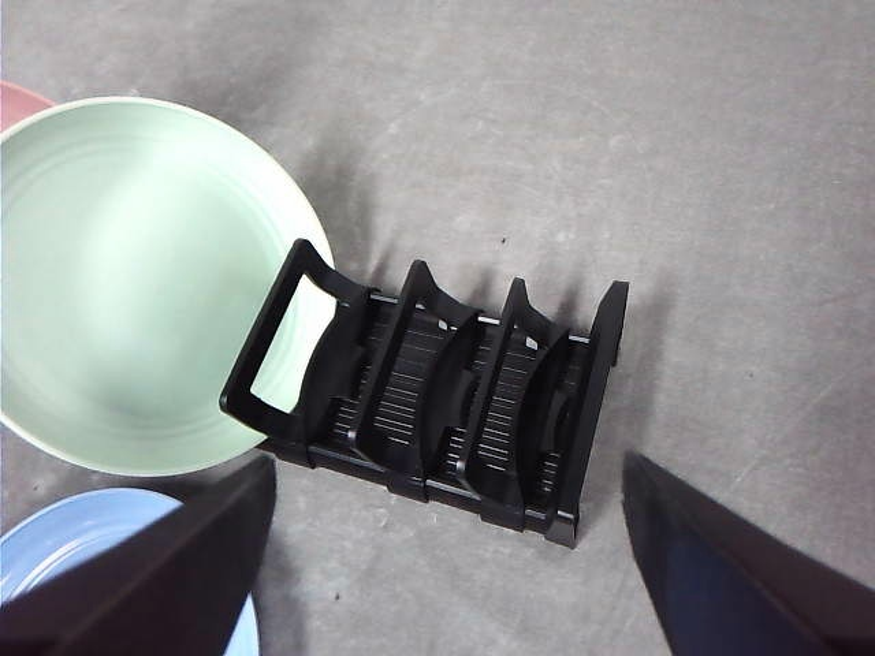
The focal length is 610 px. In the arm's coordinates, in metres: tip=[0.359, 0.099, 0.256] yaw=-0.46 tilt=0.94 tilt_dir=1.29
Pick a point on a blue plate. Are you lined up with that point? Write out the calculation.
Blue plate: pixel (84, 525)
Spot straight below the gripper: (551, 614)
Gap right in the image ≈ -0.269 m
Gap up in the image ≈ 0.049 m
Image right, in the arm's axes = (cos(yaw), sin(yaw)) = (cos(-0.46), sin(-0.46)) = (0.896, -0.444)
Image up, in the arm's axes = (-sin(yaw), cos(yaw)) = (0.444, 0.896)
Move = gap right · image right + gap up · image up = -0.269 · (0.896, -0.444) + 0.049 · (0.444, 0.896) = (-0.219, 0.163) m
New position = tip + move = (0.359, 0.099) + (-0.219, 0.163) = (0.140, 0.262) m
Distance to move = √((-0.219)² + 0.163²) = 0.273 m
Lined up (within 0.02 m)? 0.273 ≥ 0.02, so no
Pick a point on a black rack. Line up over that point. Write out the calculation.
Black rack: pixel (432, 399)
Spot straight below the gripper: (551, 614)
Gap right in the image ≈ -0.054 m
Gap up in the image ≈ 0.105 m
Image right, in the arm's axes = (cos(yaw), sin(yaw)) = (cos(-0.46), sin(-0.46)) = (0.896, -0.444)
Image up, in the arm's axes = (-sin(yaw), cos(yaw)) = (0.444, 0.896)
Move = gap right · image right + gap up · image up = -0.054 · (0.896, -0.444) + 0.105 · (0.444, 0.896) = (-0.002, 0.118) m
New position = tip + move = (0.359, 0.099) + (-0.002, 0.118) = (0.357, 0.217) m
Distance to move = √((-0.002)² + 0.118²) = 0.118 m
Lined up before the move (within 0.02 m)? 0.118 ≥ 0.02, so no
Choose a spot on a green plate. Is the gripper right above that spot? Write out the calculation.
Green plate: pixel (153, 224)
Spot straight below the gripper: (551, 614)
Gap right in the image ≈ -0.197 m
Gap up in the image ≈ 0.189 m
Image right, in the arm's axes = (cos(yaw), sin(yaw)) = (cos(-0.46), sin(-0.46)) = (0.896, -0.444)
Image up, in the arm's axes = (-sin(yaw), cos(yaw)) = (0.444, 0.896)
Move = gap right · image right + gap up · image up = -0.197 · (0.896, -0.444) + 0.189 · (0.444, 0.896) = (-0.093, 0.257) m
New position = tip + move = (0.359, 0.099) + (-0.093, 0.257) = (0.266, 0.356) m
Distance to move = √((-0.093)² + 0.257²) = 0.273 m
Lined up (within 0.02 m)? 0.273 ≥ 0.02, so no
